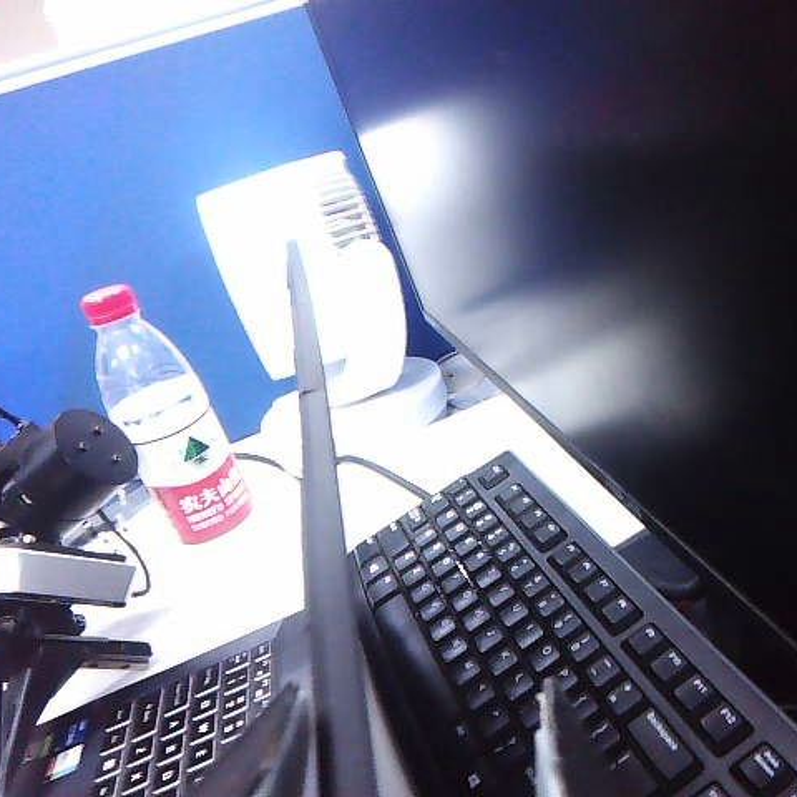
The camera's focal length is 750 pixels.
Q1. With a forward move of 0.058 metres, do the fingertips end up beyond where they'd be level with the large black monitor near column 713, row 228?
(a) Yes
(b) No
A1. b

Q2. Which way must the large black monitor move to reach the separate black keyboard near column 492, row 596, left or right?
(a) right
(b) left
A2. b

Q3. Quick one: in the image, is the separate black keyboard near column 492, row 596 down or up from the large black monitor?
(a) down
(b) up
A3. a

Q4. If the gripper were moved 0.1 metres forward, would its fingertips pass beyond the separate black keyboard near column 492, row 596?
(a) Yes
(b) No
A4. b

